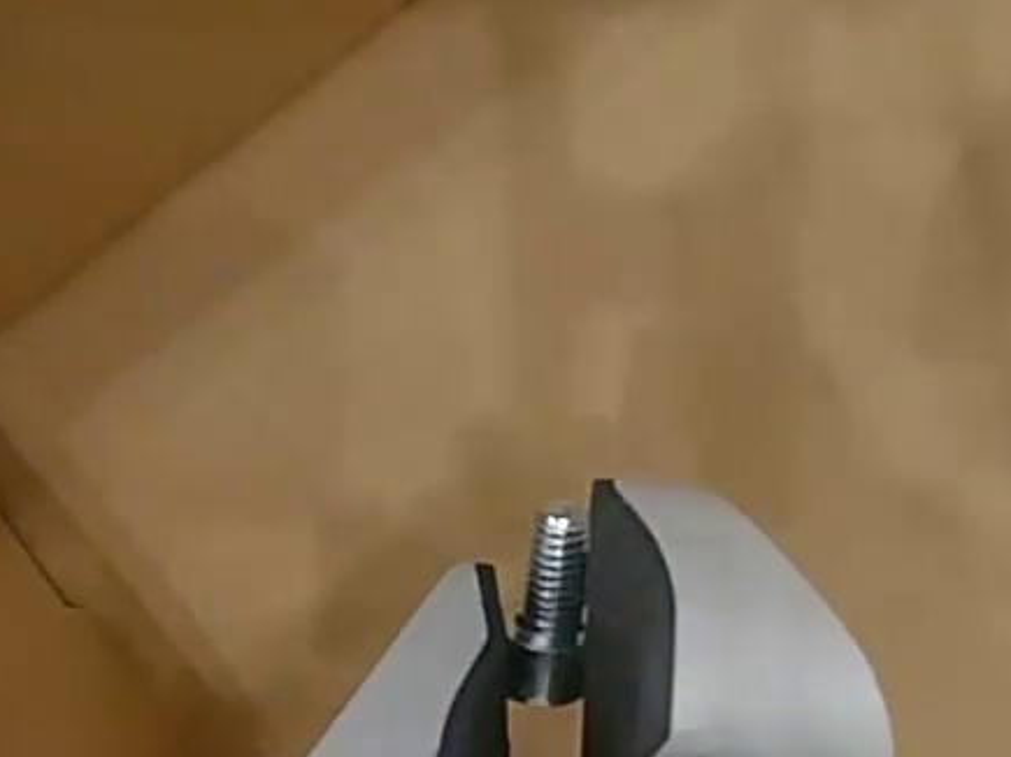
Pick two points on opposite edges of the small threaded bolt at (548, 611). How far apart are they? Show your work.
Actual span ≈ 2.1 cm
Endpoints: (541, 702), (557, 505)
Apparent span = √((557 - 541)² + (702 - 505)²) = 198 px
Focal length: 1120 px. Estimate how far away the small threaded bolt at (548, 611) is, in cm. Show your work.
Depth = focal length × actual span / apparent span = 1120 × 2.1 / 198 = 11.9 cm
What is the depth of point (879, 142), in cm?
12.6
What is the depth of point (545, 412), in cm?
14.2
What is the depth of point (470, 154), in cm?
13.1
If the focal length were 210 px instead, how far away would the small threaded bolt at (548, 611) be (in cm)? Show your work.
Depth = focal length × actual span / apparent span = 210 × 2.1 / 198 = 2.2 cm
